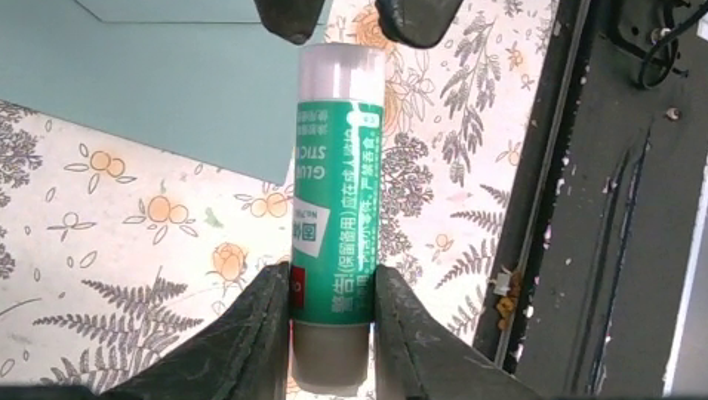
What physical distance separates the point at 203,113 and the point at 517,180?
0.198 meters

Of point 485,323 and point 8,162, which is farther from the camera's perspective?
point 485,323

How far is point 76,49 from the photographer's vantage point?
0.305 metres

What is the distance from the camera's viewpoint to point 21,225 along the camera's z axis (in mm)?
292

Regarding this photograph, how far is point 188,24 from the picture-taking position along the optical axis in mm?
327

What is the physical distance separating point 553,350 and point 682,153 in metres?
0.173

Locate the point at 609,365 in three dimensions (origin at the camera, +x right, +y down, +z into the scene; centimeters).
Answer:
(16.5, 10.7, 41.5)

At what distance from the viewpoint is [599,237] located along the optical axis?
1.376 ft

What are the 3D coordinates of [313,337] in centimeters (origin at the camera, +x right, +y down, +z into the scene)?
(-0.9, 2.9, 13.7)

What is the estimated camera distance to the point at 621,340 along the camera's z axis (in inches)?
16.53

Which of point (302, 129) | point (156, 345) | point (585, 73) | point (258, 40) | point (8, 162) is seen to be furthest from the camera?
point (585, 73)

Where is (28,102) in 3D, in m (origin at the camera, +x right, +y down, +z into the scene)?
(-0.153, -0.046, 0.295)

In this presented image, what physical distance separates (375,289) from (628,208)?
0.348 meters

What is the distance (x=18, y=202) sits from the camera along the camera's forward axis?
0.959 feet

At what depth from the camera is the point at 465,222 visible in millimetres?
384

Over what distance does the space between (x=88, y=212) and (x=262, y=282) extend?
20.7 cm

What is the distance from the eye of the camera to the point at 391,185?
1.204ft

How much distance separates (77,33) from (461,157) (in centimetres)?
22.1

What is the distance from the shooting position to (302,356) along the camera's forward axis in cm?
13.9

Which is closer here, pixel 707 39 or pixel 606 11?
pixel 606 11

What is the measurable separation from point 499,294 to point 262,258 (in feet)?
0.510

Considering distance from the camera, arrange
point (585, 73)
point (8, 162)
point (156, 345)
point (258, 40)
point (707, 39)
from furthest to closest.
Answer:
point (707, 39), point (585, 73), point (258, 40), point (156, 345), point (8, 162)

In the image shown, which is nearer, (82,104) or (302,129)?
(302,129)
